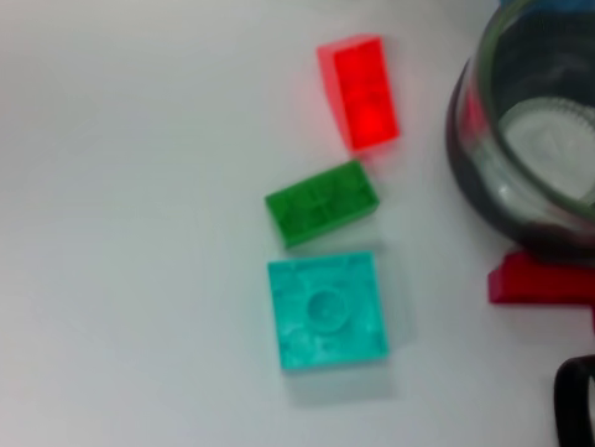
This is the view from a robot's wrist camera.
camera range to the spot at pixel 349,238 ... 24.0 cm.
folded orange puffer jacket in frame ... No.
the spot at pixel 330,441–the spot at pixel 198,140 distance ... 10.5 cm.
the teal block at 327,311 distance from lens ... 22.4 cm.
